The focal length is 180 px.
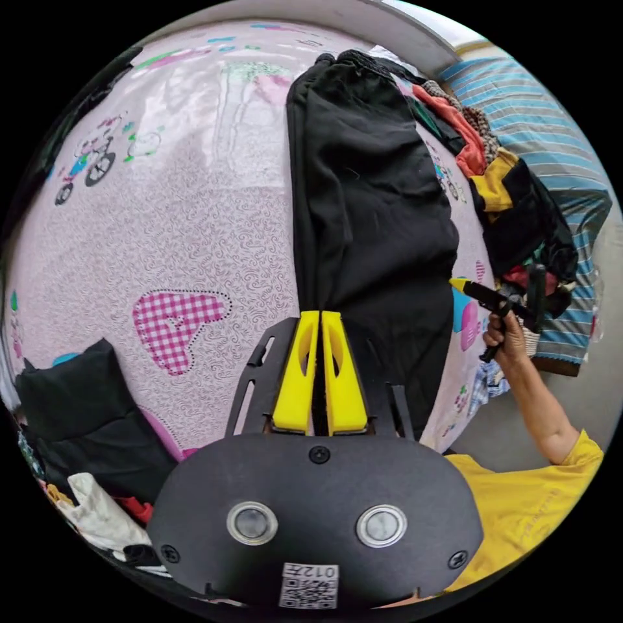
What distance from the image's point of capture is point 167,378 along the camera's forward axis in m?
0.16

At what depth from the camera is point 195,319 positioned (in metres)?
0.16

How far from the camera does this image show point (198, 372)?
6.71 inches

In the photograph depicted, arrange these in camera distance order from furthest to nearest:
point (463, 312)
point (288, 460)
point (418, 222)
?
point (463, 312) → point (418, 222) → point (288, 460)

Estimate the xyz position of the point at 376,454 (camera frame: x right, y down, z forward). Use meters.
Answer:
(0.020, 0.042, 0.046)

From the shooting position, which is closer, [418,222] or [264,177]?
[264,177]

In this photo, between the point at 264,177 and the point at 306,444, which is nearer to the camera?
the point at 306,444

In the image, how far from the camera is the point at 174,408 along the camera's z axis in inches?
6.42

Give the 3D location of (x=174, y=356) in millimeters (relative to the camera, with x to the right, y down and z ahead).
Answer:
(-147, 40, 160)

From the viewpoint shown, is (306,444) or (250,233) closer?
(306,444)

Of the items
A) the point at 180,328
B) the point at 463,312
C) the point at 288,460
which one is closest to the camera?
the point at 288,460

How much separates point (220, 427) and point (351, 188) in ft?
1.17

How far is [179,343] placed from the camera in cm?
16.1

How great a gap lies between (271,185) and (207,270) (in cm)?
11.9

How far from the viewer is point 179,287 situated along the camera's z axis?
155mm

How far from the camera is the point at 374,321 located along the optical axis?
249 mm

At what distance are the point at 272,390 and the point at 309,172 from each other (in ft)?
0.75

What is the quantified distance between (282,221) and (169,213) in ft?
0.42

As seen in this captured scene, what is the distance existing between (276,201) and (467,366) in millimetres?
662

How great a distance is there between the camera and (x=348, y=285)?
221 millimetres

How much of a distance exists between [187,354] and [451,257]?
1.385ft

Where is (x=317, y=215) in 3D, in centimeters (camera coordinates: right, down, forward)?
(0.4, -11.5, 18.7)

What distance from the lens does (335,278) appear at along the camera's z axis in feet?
0.70
